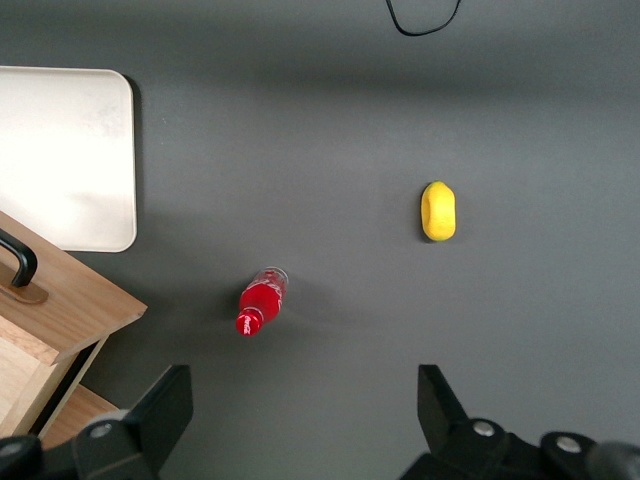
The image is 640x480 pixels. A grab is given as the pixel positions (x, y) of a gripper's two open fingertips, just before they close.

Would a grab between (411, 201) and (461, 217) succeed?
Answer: Yes

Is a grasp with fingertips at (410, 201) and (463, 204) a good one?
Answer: Yes

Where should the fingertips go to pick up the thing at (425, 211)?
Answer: [[411, 213], [459, 206]]

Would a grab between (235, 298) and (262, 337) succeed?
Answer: Yes

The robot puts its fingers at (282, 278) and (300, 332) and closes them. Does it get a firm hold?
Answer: No

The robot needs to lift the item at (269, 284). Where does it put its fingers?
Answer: [[225, 309], [282, 311]]

